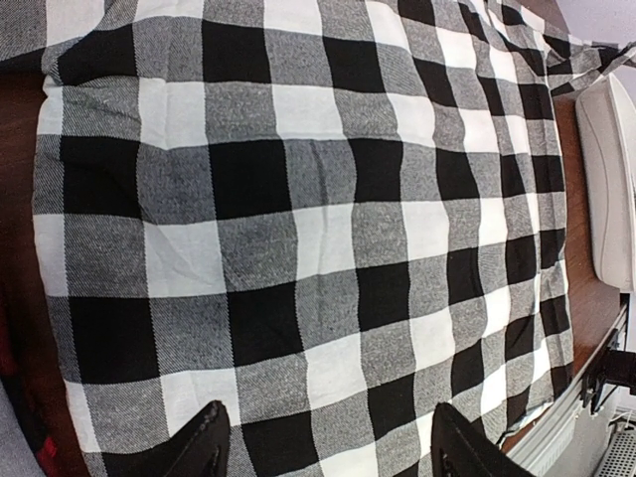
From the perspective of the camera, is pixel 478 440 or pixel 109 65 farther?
pixel 109 65

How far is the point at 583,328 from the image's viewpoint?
0.39m

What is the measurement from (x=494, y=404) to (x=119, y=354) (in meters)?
0.30

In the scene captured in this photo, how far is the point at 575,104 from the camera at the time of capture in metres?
0.40

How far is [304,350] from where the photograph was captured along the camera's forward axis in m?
0.18

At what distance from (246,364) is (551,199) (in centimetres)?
32.1

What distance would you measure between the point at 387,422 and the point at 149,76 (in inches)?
9.80

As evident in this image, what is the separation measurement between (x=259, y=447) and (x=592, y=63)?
1.831 ft

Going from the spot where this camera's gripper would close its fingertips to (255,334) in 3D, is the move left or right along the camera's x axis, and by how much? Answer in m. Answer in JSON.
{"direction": "left", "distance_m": 0.037}

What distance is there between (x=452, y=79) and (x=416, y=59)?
0.04 m

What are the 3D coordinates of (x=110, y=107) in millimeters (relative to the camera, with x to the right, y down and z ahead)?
(-100, -65, 124)

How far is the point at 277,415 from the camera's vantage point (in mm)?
168

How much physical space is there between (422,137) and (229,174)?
0.453 ft

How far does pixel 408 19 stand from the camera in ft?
0.74

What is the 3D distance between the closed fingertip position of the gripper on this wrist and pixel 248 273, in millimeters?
90

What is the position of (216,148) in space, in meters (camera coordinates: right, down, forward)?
(-0.056, -0.051, 0.159)

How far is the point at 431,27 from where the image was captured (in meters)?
0.24

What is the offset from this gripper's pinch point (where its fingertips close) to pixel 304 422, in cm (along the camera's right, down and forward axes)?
(-1.4, 4.7, 8.1)

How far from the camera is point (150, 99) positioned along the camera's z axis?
0.14m

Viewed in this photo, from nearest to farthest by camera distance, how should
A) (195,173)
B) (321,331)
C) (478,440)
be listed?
(478,440) < (195,173) < (321,331)

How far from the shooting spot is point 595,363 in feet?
1.36

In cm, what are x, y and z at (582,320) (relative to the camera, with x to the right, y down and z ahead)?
(37.6, 10.6, 38.4)

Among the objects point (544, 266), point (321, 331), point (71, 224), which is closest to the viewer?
point (71, 224)

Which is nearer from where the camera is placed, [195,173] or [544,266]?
[195,173]

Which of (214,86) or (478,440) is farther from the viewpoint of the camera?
(214,86)

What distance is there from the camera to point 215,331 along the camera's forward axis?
15.5 cm

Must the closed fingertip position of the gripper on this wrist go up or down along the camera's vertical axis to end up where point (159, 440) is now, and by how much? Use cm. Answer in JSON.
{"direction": "down", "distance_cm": 4.4}
